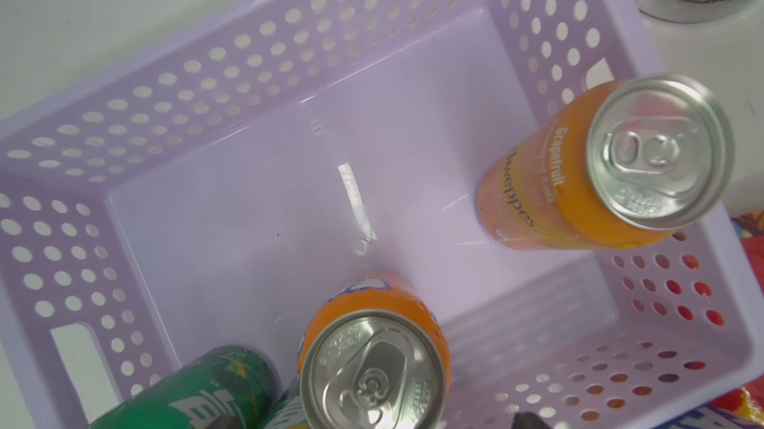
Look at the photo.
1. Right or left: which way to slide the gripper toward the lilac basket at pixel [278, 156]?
Hmm, left.
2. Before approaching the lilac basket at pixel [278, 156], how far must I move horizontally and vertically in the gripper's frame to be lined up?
The sideways and vertical offset from the gripper's axis to the lilac basket at pixel [278, 156] is 58 millimeters to the left and 34 millimeters up.
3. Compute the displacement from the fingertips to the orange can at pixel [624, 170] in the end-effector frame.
To get to the orange can at pixel [624, 170]: 99 millimeters to the right, 57 millimeters up and 54 millimeters forward.
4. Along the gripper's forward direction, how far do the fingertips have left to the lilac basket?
172 millimeters more.
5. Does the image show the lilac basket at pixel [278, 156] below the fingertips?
No.
